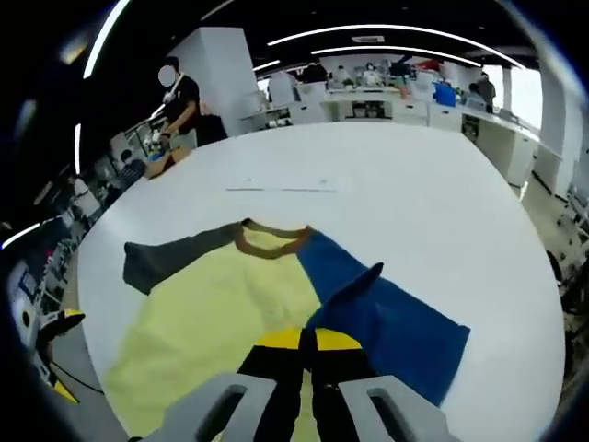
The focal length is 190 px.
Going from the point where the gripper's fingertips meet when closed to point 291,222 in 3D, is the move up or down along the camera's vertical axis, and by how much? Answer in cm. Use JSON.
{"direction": "up", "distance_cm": 7.7}

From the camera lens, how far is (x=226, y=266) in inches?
10.58

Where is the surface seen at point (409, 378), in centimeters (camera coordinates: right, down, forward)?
(9.2, 12.4, 11.7)

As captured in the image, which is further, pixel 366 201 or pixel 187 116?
pixel 187 116

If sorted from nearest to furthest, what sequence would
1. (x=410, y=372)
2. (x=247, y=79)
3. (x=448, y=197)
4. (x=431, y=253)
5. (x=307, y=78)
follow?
(x=410, y=372) → (x=431, y=253) → (x=448, y=197) → (x=247, y=79) → (x=307, y=78)

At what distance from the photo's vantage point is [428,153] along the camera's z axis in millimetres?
428

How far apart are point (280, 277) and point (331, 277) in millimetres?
64

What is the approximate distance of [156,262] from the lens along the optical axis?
314mm

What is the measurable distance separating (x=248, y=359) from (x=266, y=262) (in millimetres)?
196

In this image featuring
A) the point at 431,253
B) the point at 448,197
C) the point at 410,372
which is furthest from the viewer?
the point at 448,197

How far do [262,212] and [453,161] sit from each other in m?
0.504

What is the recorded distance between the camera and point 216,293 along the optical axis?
229 mm

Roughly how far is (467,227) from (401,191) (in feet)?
0.464

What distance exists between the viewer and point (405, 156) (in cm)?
43.0

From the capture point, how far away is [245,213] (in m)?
0.372

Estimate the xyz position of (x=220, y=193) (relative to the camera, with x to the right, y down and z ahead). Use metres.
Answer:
(-0.217, -0.109, 0.467)

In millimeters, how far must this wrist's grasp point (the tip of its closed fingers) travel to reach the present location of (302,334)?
36

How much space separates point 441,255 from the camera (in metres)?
0.213

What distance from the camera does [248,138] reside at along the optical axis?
88.3 centimetres

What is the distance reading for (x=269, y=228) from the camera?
31.2 centimetres

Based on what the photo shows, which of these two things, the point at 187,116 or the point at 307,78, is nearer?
the point at 187,116

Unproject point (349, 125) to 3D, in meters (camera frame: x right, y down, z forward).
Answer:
(0.190, -0.462, 0.712)

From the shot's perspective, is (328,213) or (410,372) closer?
(410,372)

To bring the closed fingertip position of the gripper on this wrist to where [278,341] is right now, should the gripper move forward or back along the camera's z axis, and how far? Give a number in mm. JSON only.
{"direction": "back", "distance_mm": 42}

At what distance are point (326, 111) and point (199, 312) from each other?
2.412 meters

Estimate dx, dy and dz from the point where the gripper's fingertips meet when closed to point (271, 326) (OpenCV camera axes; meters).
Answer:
(-0.046, 0.040, 0.059)

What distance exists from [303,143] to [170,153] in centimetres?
96.5
